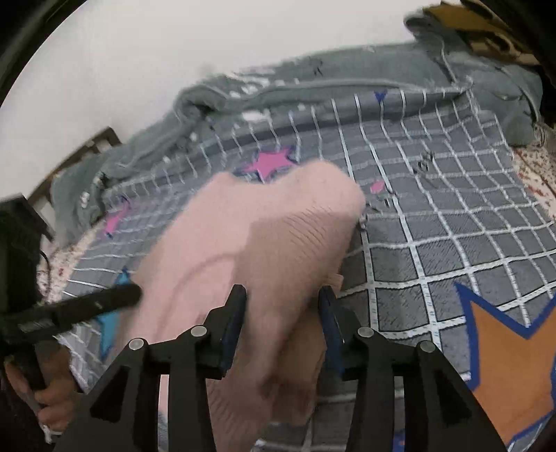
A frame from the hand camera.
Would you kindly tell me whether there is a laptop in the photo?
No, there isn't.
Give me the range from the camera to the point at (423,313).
0.115 m
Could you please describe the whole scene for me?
A dusty pink cloth is bunched up on a grey-blue checked bed covering decorated with flowers and stars. Black gripper fingers reach in from the bottom of the view, and another black device is at the left edge. The background is a plain, pale wall.
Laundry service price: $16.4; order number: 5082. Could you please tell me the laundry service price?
$16.4
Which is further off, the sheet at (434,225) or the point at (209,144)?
the point at (209,144)
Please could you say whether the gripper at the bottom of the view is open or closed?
It looks open.
